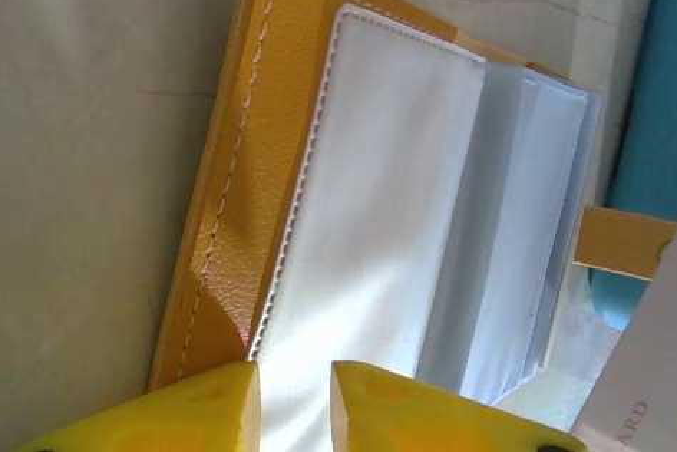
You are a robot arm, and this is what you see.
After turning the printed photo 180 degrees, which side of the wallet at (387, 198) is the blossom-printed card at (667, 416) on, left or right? Left.
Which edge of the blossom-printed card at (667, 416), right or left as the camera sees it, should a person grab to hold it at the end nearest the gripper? Left.
